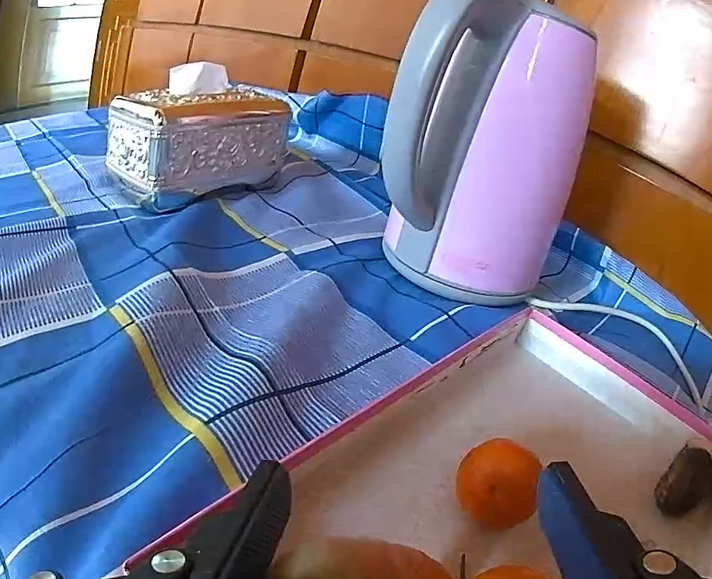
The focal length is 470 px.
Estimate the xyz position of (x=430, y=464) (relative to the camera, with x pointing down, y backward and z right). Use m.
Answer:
(0.083, -0.208, 0.035)

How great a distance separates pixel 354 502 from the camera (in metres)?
0.181

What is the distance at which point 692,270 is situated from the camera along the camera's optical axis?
1.361ft

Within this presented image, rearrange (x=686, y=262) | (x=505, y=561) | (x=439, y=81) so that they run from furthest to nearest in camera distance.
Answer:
(x=686, y=262), (x=439, y=81), (x=505, y=561)

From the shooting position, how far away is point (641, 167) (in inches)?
17.05

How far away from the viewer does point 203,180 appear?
1.406ft

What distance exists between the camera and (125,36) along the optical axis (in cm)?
111.4

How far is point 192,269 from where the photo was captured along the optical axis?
0.311m

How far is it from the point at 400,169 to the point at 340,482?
7.81 inches

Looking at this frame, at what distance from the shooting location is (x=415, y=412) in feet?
0.741

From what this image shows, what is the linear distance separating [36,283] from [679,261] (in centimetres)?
59.4

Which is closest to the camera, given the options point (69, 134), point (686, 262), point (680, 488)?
point (680, 488)

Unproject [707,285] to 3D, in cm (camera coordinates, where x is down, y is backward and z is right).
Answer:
(-1.6, -40.6, 38.1)

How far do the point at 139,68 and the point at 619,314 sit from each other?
1260mm

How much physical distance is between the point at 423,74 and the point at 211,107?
22.9 cm

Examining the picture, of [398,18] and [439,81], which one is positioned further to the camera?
[398,18]

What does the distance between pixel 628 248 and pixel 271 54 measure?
2.157 feet

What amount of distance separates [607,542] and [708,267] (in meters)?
0.475

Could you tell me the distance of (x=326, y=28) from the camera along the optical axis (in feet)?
2.182

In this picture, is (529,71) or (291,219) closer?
(529,71)

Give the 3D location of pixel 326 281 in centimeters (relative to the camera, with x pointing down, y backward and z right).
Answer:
(-0.6, -33.2, -2.1)

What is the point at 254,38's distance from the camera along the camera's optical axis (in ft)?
2.521

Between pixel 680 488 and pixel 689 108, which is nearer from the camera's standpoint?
pixel 680 488
